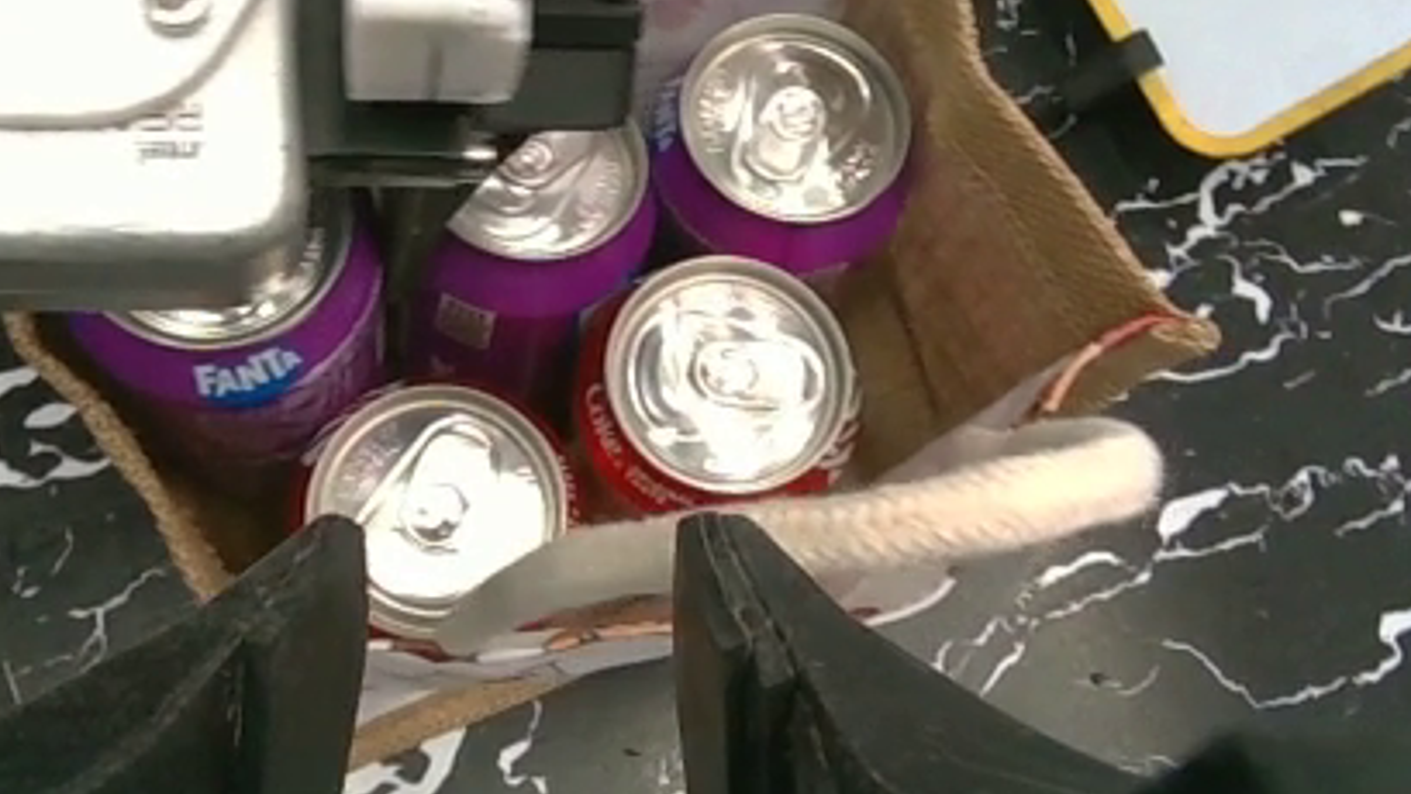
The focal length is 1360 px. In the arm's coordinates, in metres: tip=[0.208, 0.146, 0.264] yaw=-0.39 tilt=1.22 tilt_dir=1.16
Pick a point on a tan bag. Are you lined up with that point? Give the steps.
Tan bag: pixel (1012, 295)
Spot straight below the gripper: (502, 734)
Error right in the image ≈ 0.112 m
Error up in the image ≈ 0.085 m
Image right, in the arm's axes = (cos(yaw), sin(yaw)) = (cos(-0.39), sin(-0.39)) = (0.925, -0.380)
Image up, in the arm's axes = (-sin(yaw), cos(yaw)) = (0.380, 0.925)
Move = error right × image right + error up × image up = 0.112 × (0.925, -0.380) + 0.085 × (0.380, 0.925) = (0.136, 0.036) m
Goal = tip + move = (0.208, 0.146) + (0.136, 0.036) = (0.344, 0.182) m
Distance to move = √(0.136² + 0.036²) = 0.141 m
Lined up (within 0.02 m)? 0.141 ≥ 0.02, so no
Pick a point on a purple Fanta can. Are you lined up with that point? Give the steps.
Purple Fanta can: pixel (788, 122)
Spot straight below the gripper: (502, 734)
Error right in the image ≈ 0.064 m
Error up in the image ≈ 0.129 m
Image right, in the arm's axes = (cos(yaw), sin(yaw)) = (cos(-0.39), sin(-0.39)) = (0.925, -0.380)
Image up, in the arm's axes = (-sin(yaw), cos(yaw)) = (0.380, 0.925)
Move = error right × image right + error up × image up = 0.064 × (0.925, -0.380) + 0.129 × (0.380, 0.925) = (0.108, 0.095) m
Goal = tip + move = (0.208, 0.146) + (0.108, 0.095) = (0.316, 0.241) m
Distance to move = √(0.108² + 0.095²) = 0.144 m
Lined up (within 0.02 m)? 0.144 ≥ 0.02, so no
